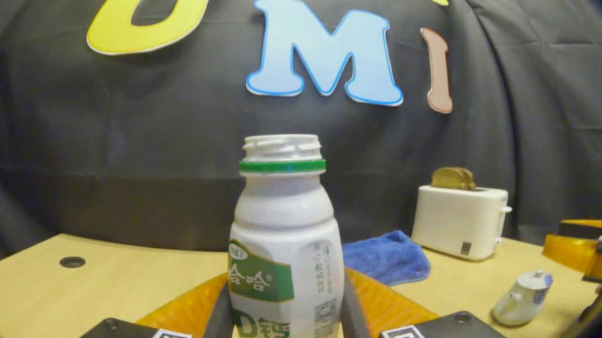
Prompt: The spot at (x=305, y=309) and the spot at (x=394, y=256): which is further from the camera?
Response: The spot at (x=394, y=256)

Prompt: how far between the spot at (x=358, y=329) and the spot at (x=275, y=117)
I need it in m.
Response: 0.463 metres

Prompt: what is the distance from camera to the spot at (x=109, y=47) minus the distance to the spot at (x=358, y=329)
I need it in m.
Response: 0.292 metres

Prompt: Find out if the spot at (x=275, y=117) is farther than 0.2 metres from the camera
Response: Yep

